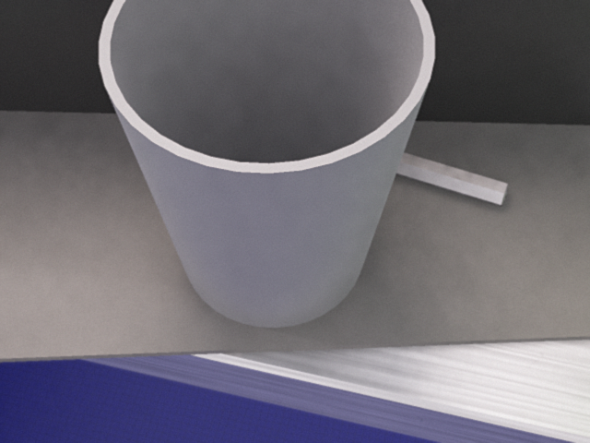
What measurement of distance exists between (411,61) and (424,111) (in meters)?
0.103

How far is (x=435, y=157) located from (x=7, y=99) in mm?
164

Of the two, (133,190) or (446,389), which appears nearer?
(446,389)

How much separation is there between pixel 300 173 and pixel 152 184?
0.056 m

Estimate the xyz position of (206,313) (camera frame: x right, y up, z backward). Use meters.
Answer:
(-0.030, -0.031, -0.358)

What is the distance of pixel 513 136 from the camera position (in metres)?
0.402

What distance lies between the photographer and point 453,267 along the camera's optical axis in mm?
369

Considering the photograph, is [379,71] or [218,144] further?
[218,144]

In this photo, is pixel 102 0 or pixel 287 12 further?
pixel 102 0

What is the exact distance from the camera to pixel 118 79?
289 mm

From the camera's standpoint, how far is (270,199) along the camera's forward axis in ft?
0.898

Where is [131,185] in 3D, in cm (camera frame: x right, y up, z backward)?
(-6.0, 1.3, -38.9)

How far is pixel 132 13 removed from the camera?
30.1 cm

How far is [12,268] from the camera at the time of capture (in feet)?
1.209

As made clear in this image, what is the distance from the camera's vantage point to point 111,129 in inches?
15.89

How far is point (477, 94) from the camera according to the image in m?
0.392

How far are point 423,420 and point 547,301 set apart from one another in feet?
0.194

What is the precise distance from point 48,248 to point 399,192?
0.419ft

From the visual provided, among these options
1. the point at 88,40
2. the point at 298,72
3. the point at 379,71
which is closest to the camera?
the point at 379,71

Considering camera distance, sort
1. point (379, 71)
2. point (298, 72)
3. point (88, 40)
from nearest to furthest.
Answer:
point (379, 71) < point (298, 72) < point (88, 40)

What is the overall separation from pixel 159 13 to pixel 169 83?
0.026m

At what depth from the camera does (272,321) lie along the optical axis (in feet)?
1.148

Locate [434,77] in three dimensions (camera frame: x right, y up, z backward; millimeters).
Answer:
(51, 52, -386)
